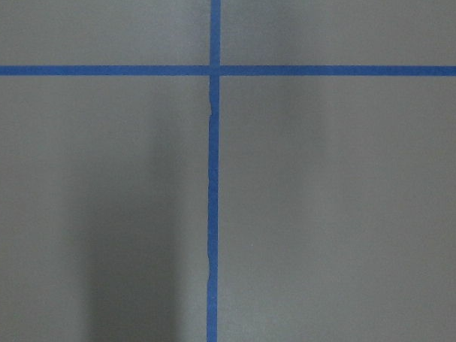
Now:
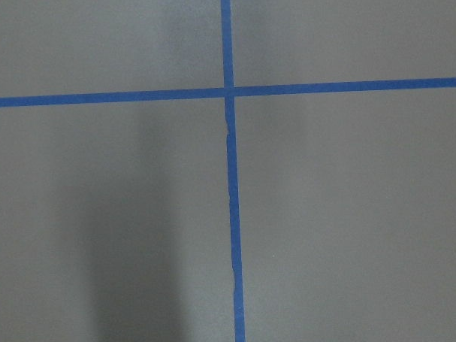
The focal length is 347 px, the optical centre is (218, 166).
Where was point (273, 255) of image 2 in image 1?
[251, 245]
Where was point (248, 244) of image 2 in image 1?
[225, 232]
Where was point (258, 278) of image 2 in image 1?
[234, 268]
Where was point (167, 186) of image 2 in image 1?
[145, 166]
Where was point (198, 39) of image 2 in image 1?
[186, 12]
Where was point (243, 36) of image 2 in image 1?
[233, 12]
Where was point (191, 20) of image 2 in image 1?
out of view
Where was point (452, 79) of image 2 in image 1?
out of view
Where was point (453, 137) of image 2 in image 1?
out of view
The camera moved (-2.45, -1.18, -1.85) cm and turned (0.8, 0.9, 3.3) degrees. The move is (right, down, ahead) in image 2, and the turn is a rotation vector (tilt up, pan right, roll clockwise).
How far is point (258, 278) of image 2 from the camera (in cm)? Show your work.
Match in image 1: (234, 268)
Lens distortion: small
Corrected for the turn = (234, 268) rotated by (-0.8, -0.9, -3.3) degrees = (235, 272)
Parallax in x = 235 - 258 = -23 px
Pixels from centre = 235 - 218 = 17 px
Depth = (focal length * move right - pixels from centre * move ahead) / parallax = (347 * (-2.45) - 17 * (-1.85)) / (-23) = (-850.15 - (-31.45)) / (-23) = -818.7 / (-23) = 35.6 cm
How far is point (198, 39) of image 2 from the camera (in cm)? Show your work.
Match in image 1: (186, 12)
Lens distortion: small
Corrected for the turn = (186, 12) rotated by (-0.8, -0.9, -3.3) degrees = (172, 20)
Parallax in x = 172 - 198 = -26 px
Pixels from centre = 172 - 218 = -46 px
Depth = (focal length * move right - pixels from centre * move ahead) / parallax = (347 * (-2.45) - (-46) * (-1.85)) / (-26) = (-850.15 - 85.1) / (-26) = -935.25 / (-26) = 36.0 cm
